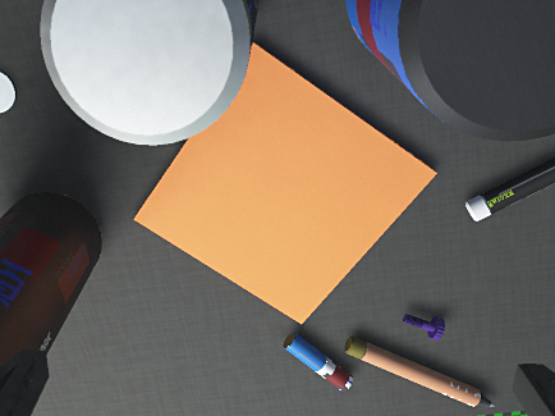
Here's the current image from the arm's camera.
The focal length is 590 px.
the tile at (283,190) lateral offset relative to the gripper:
1.2 centimetres to the right
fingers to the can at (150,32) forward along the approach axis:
3.2 centimetres
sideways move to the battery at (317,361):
3.4 centimetres to the right
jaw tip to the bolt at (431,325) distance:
20.4 centimetres
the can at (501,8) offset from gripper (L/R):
5.5 centimetres to the right
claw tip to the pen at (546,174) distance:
20.2 centimetres
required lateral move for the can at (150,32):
left
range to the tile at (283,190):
29.5 centimetres
